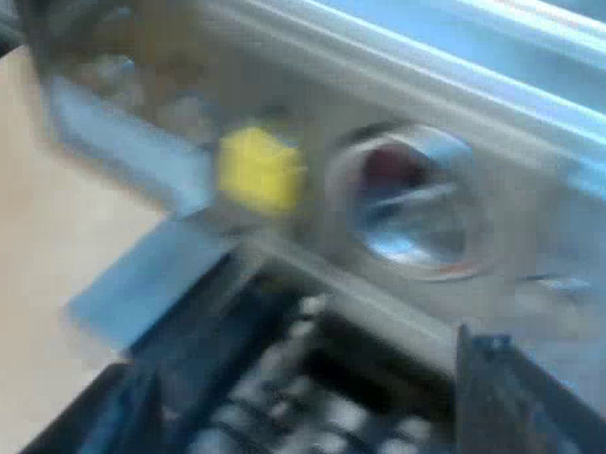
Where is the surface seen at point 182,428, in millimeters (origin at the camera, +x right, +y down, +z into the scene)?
(-61, 102, 404)

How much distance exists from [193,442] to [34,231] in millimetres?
230

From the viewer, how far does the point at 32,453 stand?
0.088m

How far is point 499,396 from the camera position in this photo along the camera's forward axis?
4.19 inches

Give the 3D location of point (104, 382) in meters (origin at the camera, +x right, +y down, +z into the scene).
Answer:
(-0.026, 0.021, 0.107)

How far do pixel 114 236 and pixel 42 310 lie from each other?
0.071 metres

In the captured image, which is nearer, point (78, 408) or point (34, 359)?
point (78, 408)

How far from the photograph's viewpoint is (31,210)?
0.572 meters

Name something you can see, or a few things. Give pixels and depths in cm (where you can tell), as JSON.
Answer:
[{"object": "yellow tag", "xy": [256, 166]}, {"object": "drip tray grid", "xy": [309, 437], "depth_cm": 39.4}]

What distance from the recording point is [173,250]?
0.480m

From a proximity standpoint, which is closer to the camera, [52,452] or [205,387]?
[52,452]

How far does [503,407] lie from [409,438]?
0.978 feet

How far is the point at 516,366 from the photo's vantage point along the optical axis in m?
0.109

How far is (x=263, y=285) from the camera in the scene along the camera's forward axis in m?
0.456

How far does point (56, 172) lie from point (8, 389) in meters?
0.180

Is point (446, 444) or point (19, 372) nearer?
point (446, 444)

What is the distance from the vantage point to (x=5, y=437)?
460 millimetres

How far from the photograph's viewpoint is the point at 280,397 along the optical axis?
1.338ft
